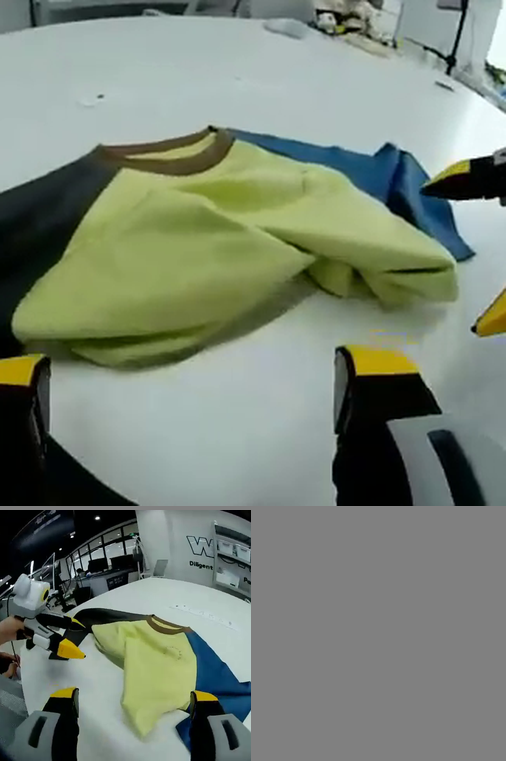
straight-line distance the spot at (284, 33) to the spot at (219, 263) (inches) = 39.1
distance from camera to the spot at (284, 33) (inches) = 34.3
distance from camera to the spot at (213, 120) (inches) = 13.7
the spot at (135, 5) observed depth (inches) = 66.3
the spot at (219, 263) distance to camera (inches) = 6.4
